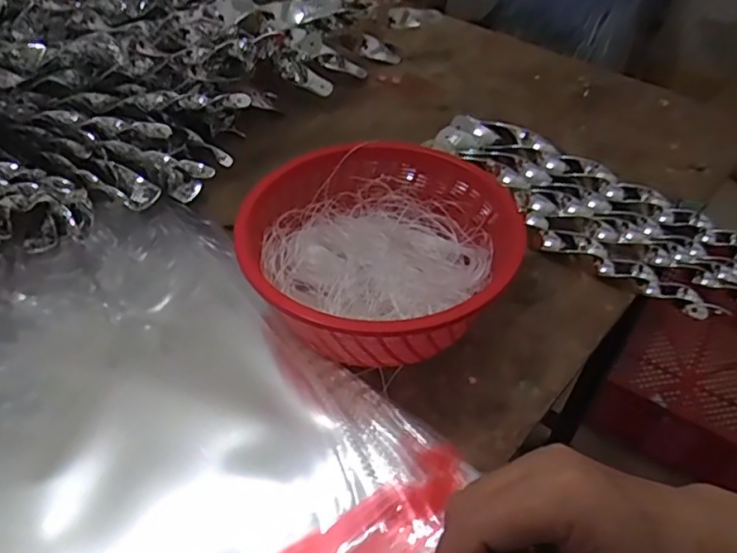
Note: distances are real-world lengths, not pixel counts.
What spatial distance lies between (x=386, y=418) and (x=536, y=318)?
14.4 centimetres

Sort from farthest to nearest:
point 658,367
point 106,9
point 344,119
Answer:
point 658,367, point 344,119, point 106,9

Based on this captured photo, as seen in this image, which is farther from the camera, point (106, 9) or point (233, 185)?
point (233, 185)

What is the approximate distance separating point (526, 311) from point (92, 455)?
1.002 feet

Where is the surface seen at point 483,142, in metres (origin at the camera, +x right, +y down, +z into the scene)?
(0.108, -0.125, 0.578)

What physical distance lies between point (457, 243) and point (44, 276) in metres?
0.34

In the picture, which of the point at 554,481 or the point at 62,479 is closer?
the point at 554,481

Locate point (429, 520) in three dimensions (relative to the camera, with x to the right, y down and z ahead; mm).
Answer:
(33, 131, 317)

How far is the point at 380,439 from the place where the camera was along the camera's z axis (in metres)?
0.35

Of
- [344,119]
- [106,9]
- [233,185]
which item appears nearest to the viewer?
[106,9]

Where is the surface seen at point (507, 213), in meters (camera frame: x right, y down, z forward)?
(0.094, -0.042, 0.412)

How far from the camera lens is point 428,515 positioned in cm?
31.8

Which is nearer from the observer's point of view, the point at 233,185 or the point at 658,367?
the point at 233,185

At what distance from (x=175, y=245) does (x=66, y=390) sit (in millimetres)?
149

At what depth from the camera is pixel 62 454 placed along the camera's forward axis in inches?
13.64

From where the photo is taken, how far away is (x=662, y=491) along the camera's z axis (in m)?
0.27

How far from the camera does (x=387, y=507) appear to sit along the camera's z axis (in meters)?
0.32

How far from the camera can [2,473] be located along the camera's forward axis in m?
0.33

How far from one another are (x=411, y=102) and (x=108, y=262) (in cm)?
35.3

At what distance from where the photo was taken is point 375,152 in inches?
17.97

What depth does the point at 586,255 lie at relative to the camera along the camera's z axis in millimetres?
469

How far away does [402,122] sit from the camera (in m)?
0.62

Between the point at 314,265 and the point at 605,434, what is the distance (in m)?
0.91
